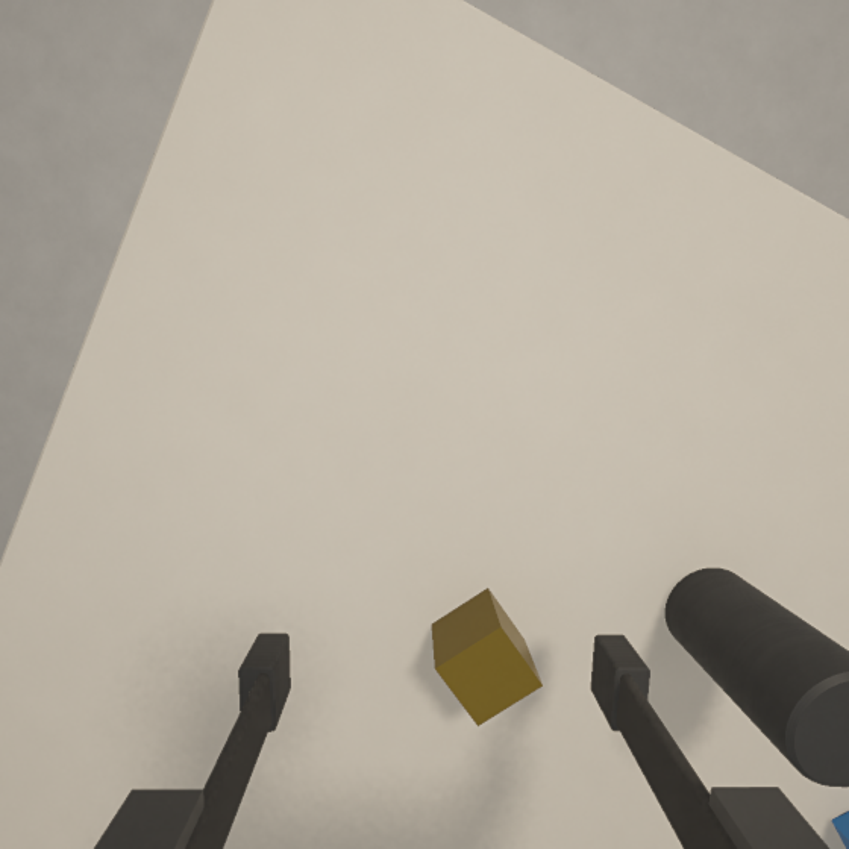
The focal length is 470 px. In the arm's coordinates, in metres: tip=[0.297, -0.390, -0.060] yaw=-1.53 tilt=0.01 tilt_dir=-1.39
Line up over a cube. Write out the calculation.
Cube: at (482, 657)
Where the gripper would land: (435, 597)
Offset right in the image ≈ 0.015 m
Offset up in the image ≈ -0.007 m
Image right, in the arm's axes = (cos(yaw), sin(yaw)) = (cos(-1.53), sin(-1.53)) = (0.041, -0.999)
Image up, in the arm's axes = (-sin(yaw), cos(yaw)) = (0.999, 0.041)
Move = offset right * image right + offset up * image up = 0.015 * (0.041, -0.999) + (-0.007) * (0.999, 0.041) = (-0.006, -0.015) m
Goal = tip + move = (0.297, -0.390) + (-0.006, -0.015) = (0.291, -0.405) m
Length of the move = sqrt((-0.006)^2 + (-0.015)^2) = 0.016 m
Lined up already (within 0.02 m)? 0.016 < 0.02, so yes
